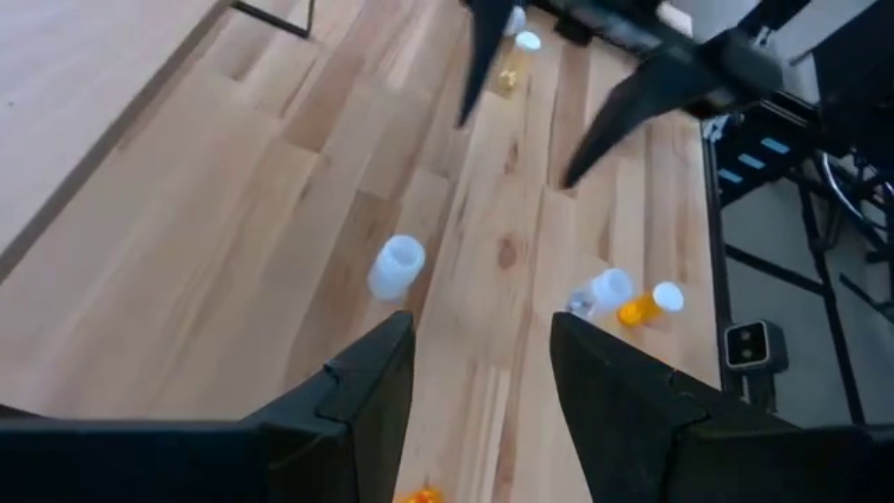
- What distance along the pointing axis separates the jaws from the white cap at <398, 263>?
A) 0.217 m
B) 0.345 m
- A)
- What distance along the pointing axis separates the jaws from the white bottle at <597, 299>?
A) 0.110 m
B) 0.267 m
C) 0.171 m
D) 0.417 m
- B)
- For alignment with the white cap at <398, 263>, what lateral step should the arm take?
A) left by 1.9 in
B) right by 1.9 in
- A)
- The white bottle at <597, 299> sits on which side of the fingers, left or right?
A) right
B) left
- A)
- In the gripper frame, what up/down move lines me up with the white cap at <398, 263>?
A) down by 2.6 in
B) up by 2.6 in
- A)
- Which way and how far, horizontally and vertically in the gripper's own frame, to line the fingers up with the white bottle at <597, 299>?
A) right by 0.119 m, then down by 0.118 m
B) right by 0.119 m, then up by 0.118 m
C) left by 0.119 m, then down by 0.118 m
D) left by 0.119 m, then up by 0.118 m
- A)
